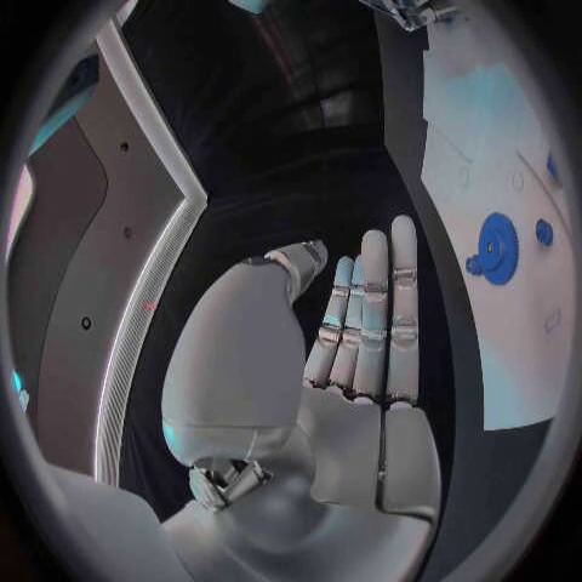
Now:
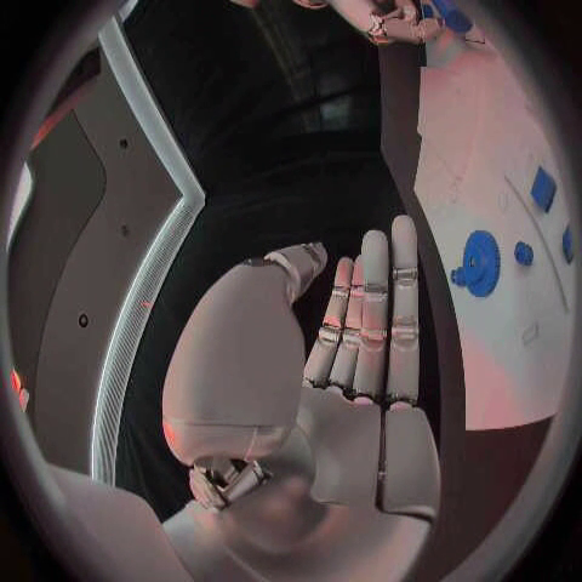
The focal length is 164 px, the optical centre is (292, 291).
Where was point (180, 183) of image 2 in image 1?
[181, 184]
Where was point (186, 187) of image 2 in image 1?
[187, 188]
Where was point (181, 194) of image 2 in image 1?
[183, 195]
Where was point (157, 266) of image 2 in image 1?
[159, 267]
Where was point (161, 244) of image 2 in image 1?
[163, 245]
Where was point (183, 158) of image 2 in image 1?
[185, 159]
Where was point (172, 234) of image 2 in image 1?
[174, 236]
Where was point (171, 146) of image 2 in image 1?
[172, 148]
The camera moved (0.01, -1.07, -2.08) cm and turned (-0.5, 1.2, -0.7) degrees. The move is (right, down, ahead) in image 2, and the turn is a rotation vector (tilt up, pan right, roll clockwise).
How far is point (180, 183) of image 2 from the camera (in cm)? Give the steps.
Match in image 1: (181, 184)
Lens distortion: too large to triangulate
Estimated depth ≈ 129.4 cm
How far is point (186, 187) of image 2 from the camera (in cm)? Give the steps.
Match in image 1: (187, 188)
Lens distortion: too large to triangulate
Estimated depth ≈ 134.0 cm
